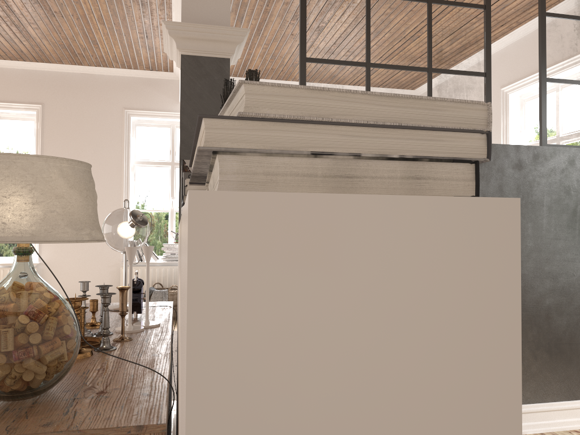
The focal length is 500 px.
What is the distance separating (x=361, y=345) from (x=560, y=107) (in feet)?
10.1

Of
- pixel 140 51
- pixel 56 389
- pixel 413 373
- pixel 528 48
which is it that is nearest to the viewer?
pixel 413 373

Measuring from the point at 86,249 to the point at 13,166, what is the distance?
578 centimetres

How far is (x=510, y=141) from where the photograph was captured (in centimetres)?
527

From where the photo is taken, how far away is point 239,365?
1.00ft

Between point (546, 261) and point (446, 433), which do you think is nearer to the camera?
point (446, 433)

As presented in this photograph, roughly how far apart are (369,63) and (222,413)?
8.36 ft

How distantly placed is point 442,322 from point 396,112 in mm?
148

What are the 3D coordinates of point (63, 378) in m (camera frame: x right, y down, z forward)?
(-0.43, 0.30, 0.94)

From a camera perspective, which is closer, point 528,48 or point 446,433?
point 446,433

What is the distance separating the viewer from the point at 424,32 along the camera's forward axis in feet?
8.90

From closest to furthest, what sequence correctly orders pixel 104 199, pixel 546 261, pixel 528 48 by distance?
1. pixel 546 261
2. pixel 528 48
3. pixel 104 199

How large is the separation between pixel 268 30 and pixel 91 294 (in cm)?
379

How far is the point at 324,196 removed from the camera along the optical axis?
0.32 meters

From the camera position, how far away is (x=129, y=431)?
0.78 meters

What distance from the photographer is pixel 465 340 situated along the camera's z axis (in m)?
0.34

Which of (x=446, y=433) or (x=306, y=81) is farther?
(x=306, y=81)

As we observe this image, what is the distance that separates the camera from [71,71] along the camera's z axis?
245 inches

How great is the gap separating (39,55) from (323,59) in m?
4.65

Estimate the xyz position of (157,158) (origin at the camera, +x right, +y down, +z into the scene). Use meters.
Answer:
(-1.75, -0.78, 6.64)

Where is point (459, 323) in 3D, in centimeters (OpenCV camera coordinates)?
(11, 7, 34)

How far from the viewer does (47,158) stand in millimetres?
863

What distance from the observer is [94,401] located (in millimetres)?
898
